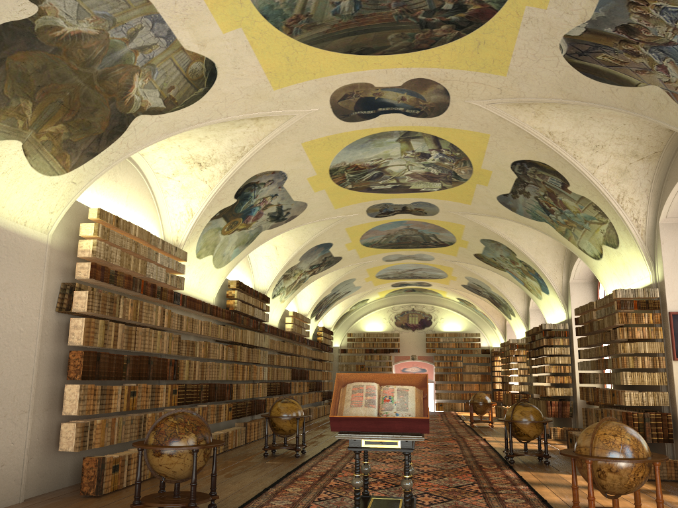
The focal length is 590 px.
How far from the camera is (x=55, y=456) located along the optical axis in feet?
32.6

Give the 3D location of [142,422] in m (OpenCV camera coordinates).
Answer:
(-3.90, 3.10, 11.61)

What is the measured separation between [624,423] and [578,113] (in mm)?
6330

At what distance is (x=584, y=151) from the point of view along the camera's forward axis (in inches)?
479

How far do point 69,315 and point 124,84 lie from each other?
417 cm

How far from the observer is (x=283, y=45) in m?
9.73

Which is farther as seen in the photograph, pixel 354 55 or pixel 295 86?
pixel 295 86

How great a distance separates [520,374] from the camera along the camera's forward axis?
27378 mm

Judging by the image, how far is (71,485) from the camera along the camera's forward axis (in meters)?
10.4

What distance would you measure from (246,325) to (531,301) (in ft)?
48.7

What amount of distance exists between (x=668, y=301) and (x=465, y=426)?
43.2 ft

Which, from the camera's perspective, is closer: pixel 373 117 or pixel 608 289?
pixel 373 117

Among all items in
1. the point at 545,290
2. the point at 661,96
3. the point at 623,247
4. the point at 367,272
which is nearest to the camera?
the point at 661,96

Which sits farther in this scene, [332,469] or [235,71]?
[332,469]

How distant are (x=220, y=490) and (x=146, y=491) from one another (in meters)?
1.23

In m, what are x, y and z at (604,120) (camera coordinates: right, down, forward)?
(5.12, -2.80, 11.34)

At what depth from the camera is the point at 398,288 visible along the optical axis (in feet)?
120

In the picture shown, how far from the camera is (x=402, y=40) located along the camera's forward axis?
9845 mm

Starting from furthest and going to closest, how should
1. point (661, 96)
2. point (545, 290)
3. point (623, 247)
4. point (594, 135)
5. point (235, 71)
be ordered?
point (545, 290)
point (623, 247)
point (594, 135)
point (235, 71)
point (661, 96)

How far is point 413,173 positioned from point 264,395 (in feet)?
31.4

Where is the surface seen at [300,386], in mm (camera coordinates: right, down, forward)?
(-1758, 5493, 26649)

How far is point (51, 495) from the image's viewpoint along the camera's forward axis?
950 centimetres

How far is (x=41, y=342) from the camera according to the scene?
31.4 ft
